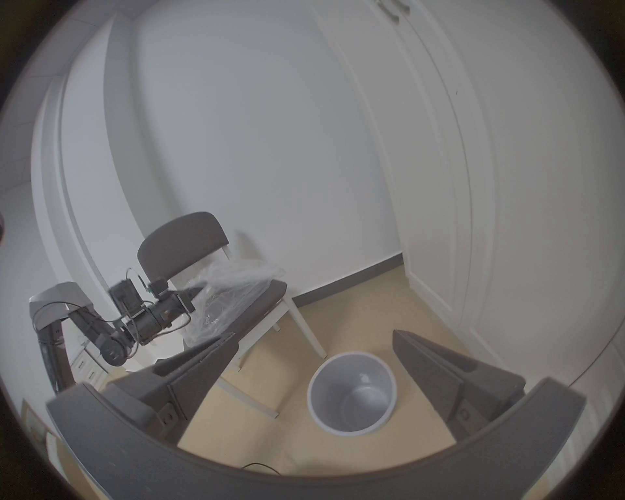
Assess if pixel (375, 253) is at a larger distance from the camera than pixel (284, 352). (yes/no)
Yes
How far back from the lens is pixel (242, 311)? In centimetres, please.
47.2 cm from the camera.
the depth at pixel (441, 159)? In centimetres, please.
Its depth is about 30.4 cm.
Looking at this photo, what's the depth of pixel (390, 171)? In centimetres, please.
Pixel (390, 171) sits about 55.8 cm away.
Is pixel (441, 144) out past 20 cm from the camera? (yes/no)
Yes
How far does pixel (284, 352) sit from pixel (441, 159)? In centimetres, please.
Around 101.0 cm, point to point.
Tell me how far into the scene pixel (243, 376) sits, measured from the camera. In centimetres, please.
It's roughly 72.5 cm from the lens.
